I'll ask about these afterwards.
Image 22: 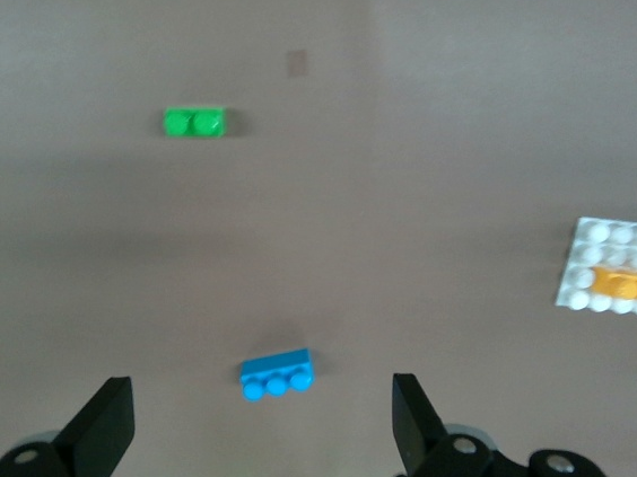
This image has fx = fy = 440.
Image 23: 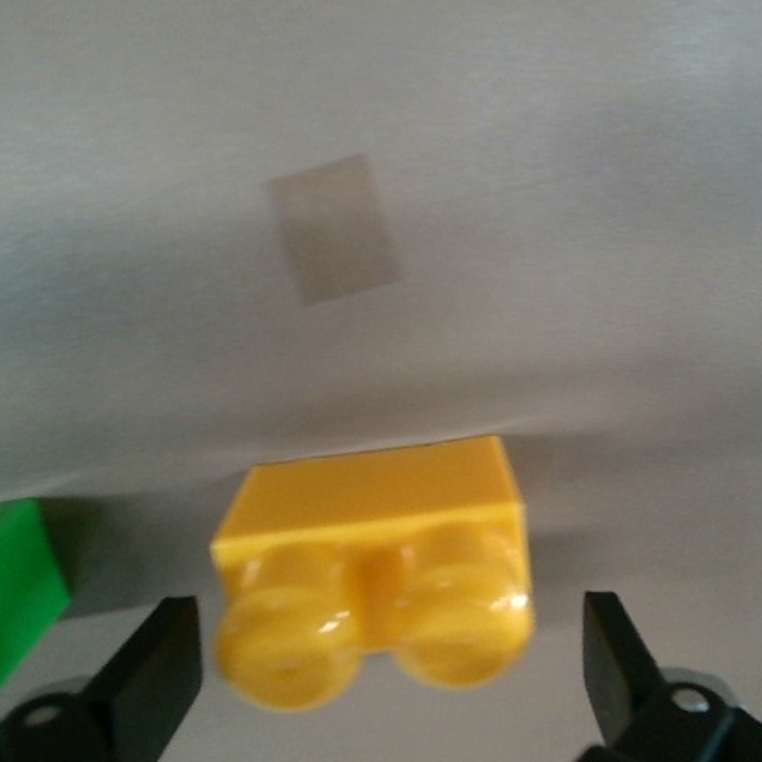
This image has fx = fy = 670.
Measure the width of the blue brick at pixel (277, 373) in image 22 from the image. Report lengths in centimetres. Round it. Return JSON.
{"value_cm": 6}
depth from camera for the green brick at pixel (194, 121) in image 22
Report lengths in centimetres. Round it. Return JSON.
{"value_cm": 48}
